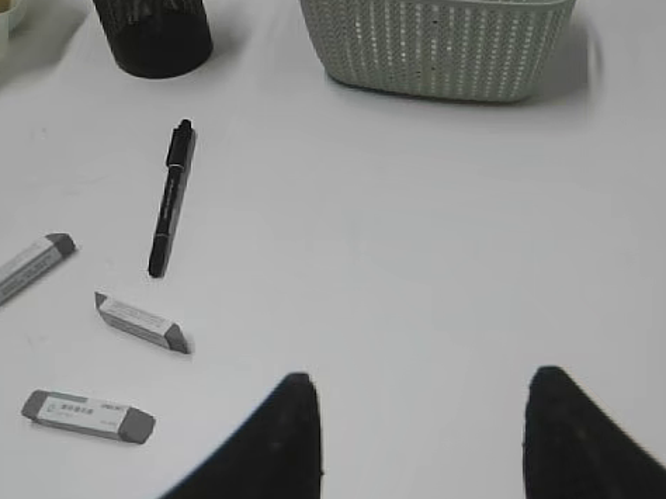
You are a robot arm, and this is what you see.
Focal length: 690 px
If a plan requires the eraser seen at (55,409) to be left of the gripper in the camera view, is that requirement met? yes
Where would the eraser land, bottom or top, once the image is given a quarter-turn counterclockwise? bottom
